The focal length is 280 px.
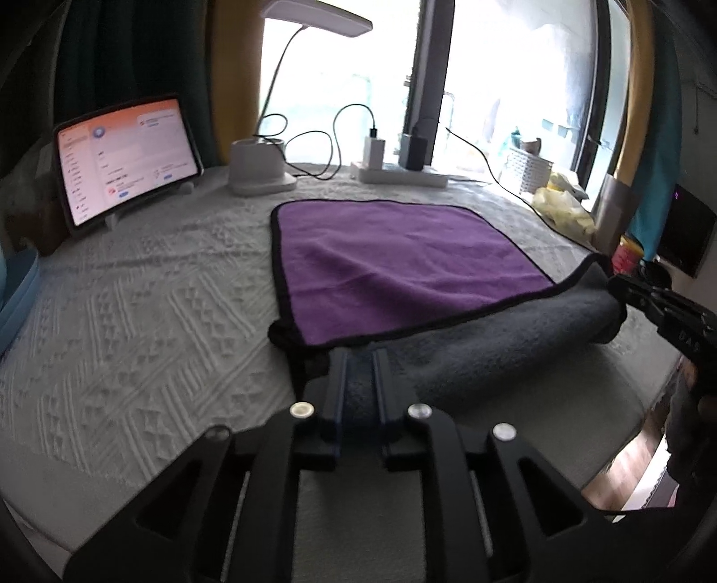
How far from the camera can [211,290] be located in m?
0.194

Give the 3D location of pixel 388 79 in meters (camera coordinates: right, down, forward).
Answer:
(0.079, -0.524, 0.531)

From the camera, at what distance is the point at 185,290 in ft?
0.622

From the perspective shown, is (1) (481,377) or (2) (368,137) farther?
(2) (368,137)

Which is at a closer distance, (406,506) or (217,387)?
(406,506)

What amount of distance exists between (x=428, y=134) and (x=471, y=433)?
0.715m

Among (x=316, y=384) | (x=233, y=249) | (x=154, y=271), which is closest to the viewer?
(x=316, y=384)

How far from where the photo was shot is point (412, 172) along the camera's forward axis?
0.476 m

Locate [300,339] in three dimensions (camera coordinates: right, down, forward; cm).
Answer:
(-3.4, 3.0, 16.2)

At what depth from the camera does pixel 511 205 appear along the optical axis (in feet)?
1.609

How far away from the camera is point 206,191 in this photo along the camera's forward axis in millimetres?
367

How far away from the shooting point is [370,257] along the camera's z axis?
0.249 m

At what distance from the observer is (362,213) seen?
0.331m

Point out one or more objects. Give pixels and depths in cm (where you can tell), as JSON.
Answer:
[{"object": "lit tablet", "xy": [125, 166]}, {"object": "purple towel", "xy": [394, 255], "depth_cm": 25.7}, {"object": "power strip", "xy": [399, 175], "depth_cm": 47.2}, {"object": "desk lamp", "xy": [260, 175], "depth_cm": 38.9}]

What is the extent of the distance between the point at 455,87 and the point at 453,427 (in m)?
0.798

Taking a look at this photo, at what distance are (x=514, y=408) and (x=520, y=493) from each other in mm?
116

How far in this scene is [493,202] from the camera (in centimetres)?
48.1

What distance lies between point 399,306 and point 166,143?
43.9cm
